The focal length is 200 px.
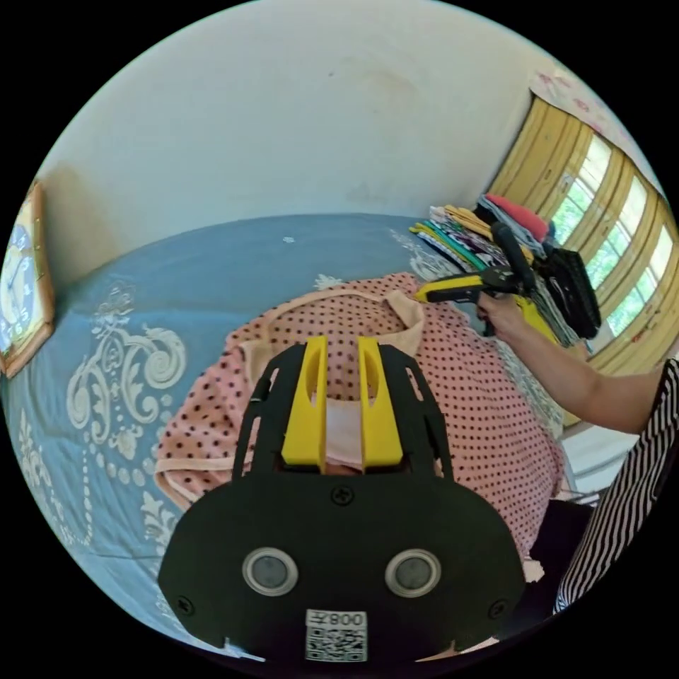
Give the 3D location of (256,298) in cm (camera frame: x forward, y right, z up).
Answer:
(27.6, -12.7, 6.9)

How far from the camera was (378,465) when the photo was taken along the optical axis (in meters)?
0.06

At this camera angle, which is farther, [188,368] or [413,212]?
[413,212]

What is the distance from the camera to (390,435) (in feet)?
0.22

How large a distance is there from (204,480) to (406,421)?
7.46 inches

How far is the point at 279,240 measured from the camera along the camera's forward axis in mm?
371

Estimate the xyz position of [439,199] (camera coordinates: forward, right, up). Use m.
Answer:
(0.741, 0.473, 0.707)

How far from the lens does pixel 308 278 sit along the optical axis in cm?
33.0

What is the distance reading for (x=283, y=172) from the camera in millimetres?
359

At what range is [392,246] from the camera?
499 millimetres

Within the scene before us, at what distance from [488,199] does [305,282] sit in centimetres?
100.1

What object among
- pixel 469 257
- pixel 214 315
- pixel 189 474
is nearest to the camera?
pixel 189 474

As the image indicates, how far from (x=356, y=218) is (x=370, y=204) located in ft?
0.41

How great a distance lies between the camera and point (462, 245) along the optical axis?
50.8 centimetres

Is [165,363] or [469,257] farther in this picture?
[469,257]

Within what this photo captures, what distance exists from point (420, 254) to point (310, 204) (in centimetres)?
34.7

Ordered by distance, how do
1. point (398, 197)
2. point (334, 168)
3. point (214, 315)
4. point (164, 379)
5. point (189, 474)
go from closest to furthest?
point (189, 474)
point (164, 379)
point (214, 315)
point (334, 168)
point (398, 197)

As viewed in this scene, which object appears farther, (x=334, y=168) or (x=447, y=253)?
(x=447, y=253)

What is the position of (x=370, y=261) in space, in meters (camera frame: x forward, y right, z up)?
(0.418, 0.065, 0.187)

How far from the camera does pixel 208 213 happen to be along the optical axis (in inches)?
13.06

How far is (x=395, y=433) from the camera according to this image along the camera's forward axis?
69 mm

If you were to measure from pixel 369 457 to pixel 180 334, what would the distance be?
275 millimetres

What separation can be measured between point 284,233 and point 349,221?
228 mm
